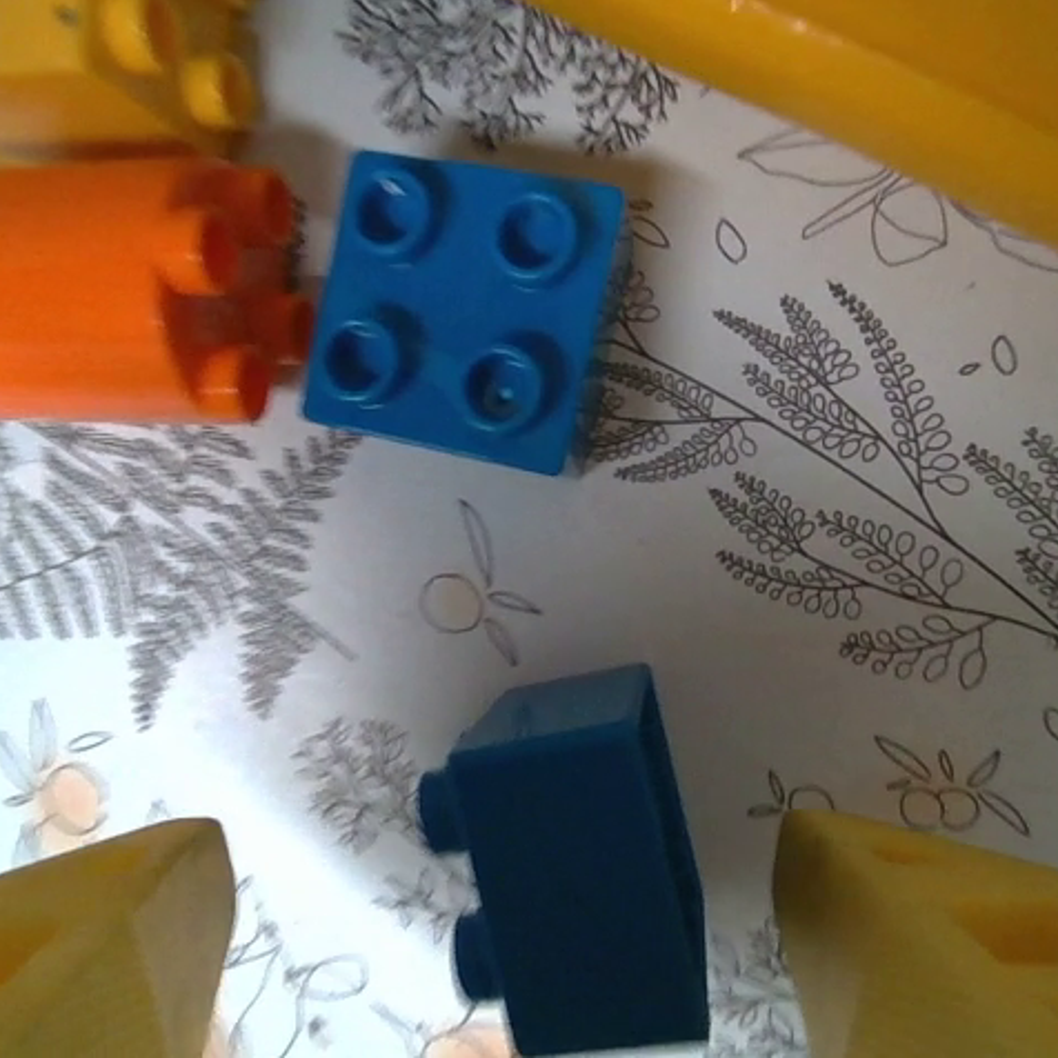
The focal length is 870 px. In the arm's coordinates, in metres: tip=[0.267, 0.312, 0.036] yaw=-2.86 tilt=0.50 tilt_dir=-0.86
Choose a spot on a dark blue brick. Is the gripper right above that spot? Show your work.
Dark blue brick: pixel (576, 892)
Going straight down, the gripper lands at: (504, 854)
Offset right in the picture ≈ 0.009 m
Offset up in the picture ≈ 0.001 m
Picture right, in the arm's axes = (cos(yaw), sin(yaw)) = (cos(-2.86), sin(-2.86)) = (-0.961, -0.278)
Picture up, in the arm's axes = (-sin(yaw), cos(yaw)) = (0.278, -0.961)
Move = offset right × picture right + offset up × picture up = 0.009 × (-0.961, -0.278) + 0.001 × (0.278, -0.961) = (-0.008, -0.003) m
Goal = tip + move = (0.267, 0.312) + (-0.008, -0.003) = (0.259, 0.309) m
Distance to move = √((-0.008)² + (-0.003)²) = 0.009 m
Lined up (within 0.02 m)? 0.009 < 0.02, so yes
